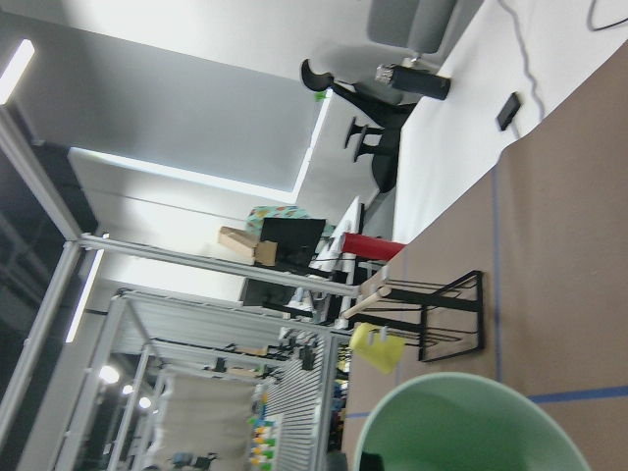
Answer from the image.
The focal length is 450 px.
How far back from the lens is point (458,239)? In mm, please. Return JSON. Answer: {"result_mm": 889}
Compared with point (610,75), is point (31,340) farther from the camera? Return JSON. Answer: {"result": true}
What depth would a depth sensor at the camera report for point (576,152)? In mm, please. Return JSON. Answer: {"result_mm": 600}
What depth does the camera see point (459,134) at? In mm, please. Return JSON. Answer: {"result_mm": 1230}
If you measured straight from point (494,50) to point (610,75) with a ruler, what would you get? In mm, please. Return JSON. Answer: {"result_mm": 631}
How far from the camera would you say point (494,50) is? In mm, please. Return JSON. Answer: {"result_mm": 1132}
